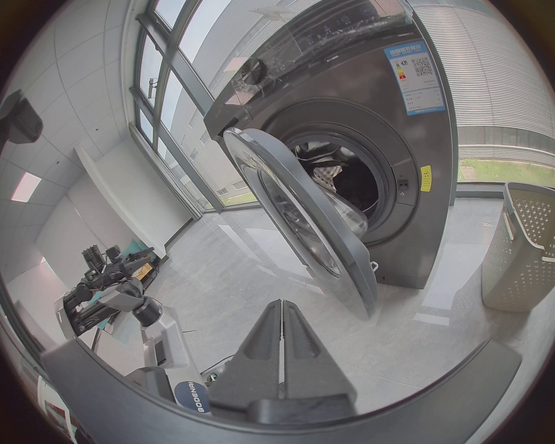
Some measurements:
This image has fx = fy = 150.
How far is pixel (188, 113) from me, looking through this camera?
around 1.37 m

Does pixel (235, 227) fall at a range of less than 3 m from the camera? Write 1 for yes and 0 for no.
1

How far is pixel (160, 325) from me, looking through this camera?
around 0.32 m

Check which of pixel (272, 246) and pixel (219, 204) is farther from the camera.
pixel (219, 204)

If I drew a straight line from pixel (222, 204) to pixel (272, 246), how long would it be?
around 1.85 m

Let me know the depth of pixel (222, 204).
around 2.63 m

